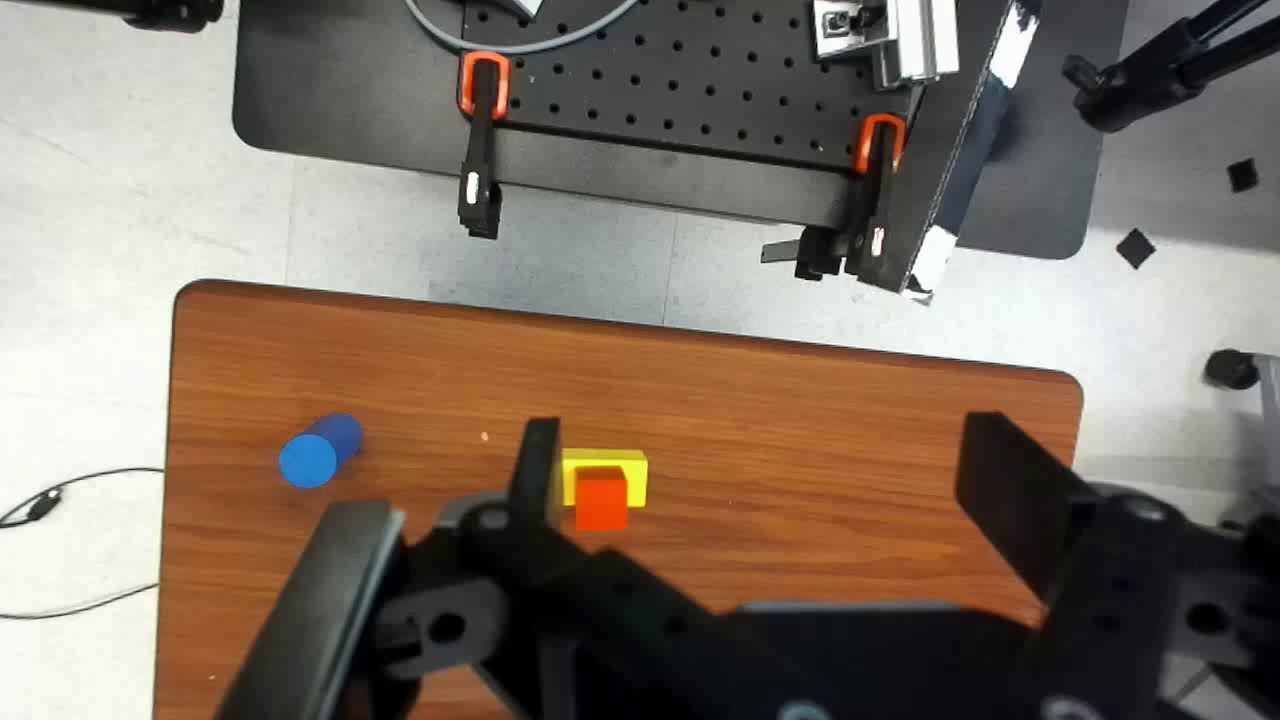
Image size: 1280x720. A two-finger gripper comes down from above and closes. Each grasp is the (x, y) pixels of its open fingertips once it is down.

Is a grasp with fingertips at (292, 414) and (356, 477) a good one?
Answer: Yes

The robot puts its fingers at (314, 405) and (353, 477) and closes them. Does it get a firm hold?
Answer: Yes

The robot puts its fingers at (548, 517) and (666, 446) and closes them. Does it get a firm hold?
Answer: Yes

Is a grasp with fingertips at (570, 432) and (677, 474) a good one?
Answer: No

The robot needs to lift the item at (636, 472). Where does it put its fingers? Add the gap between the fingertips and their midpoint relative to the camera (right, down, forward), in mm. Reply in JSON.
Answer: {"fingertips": [[555, 465], [663, 507]], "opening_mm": 72, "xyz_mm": [-18, 77, 450]}

